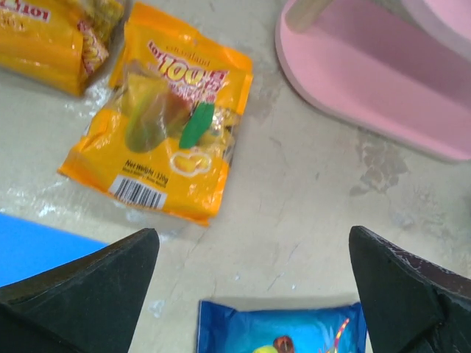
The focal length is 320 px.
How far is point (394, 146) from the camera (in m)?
0.460
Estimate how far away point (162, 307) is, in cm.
30.6
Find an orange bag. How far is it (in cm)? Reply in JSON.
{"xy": [151, 154], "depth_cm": 25.9}
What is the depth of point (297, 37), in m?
0.379
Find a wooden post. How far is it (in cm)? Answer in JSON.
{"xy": [301, 20], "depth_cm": 35.5}
